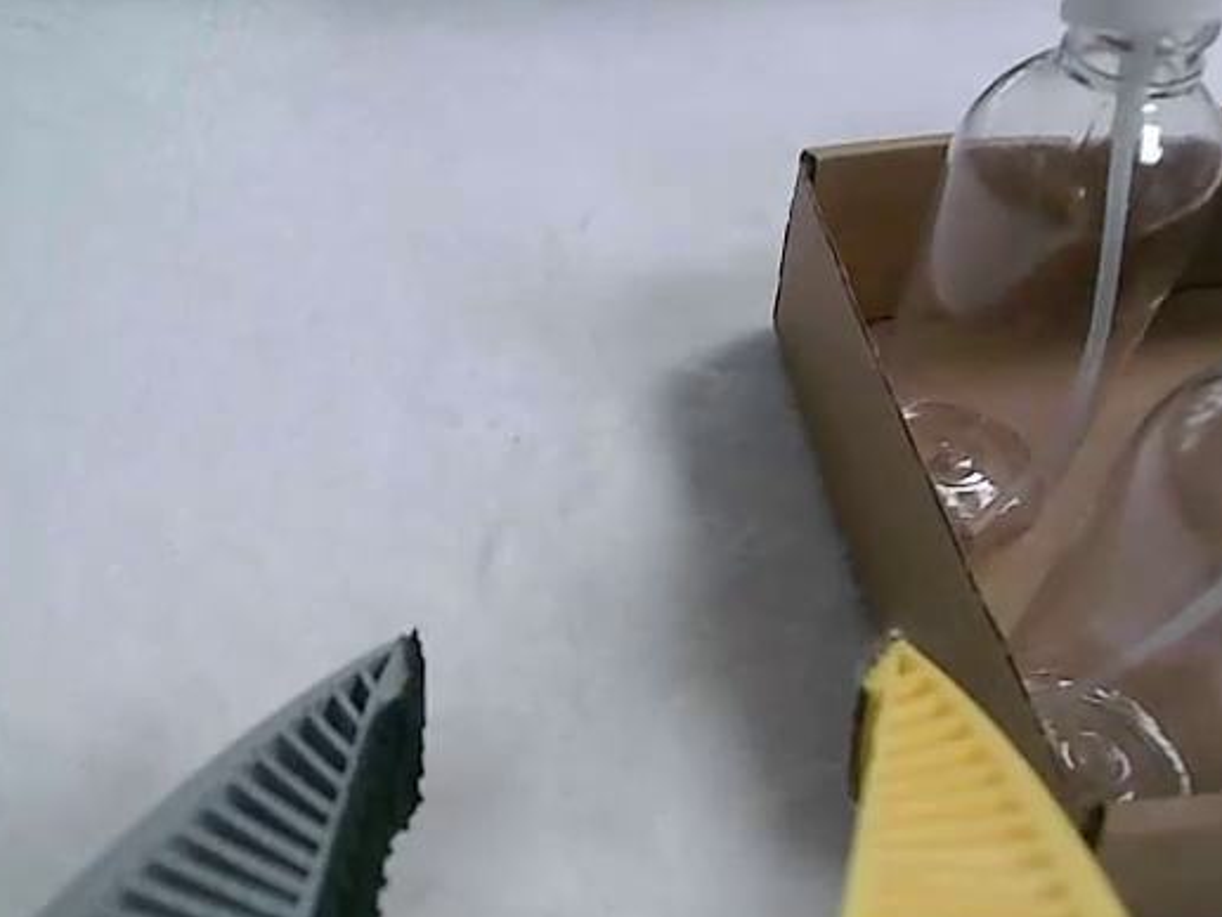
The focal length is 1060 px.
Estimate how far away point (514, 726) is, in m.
0.233
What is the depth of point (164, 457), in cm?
28.9
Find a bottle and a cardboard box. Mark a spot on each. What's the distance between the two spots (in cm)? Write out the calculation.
Bottle: at (1086, 161), depth ~ 17.8 cm
Cardboard box: at (1180, 854), depth ~ 16.7 cm
Offset across the image ~ 11.2 cm
Depth offset = 17.8 - 16.7 = 1.1 cm
Straight-line distance = sqrt(offset across the image**2 + depth offset**2) = sqrt(11.2**2 + 1.1**2) = 11.3 cm
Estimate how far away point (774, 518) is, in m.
0.261
